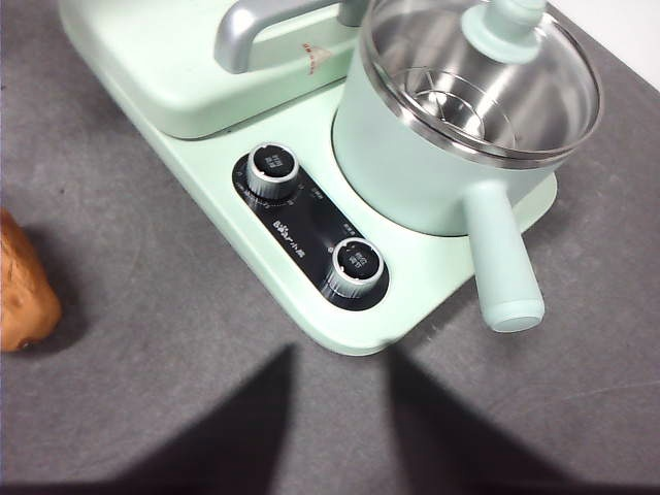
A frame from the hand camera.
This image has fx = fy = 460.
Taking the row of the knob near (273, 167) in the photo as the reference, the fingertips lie below it.
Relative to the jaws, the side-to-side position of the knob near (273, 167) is 1.7 inches left.
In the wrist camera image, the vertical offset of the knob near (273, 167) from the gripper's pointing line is 0.4 inches up.
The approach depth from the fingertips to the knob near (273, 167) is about 7.7 inches.
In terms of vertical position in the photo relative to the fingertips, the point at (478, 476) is further down.
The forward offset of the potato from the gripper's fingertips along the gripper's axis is 5.0 inches.
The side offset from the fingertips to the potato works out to 6.8 inches left.
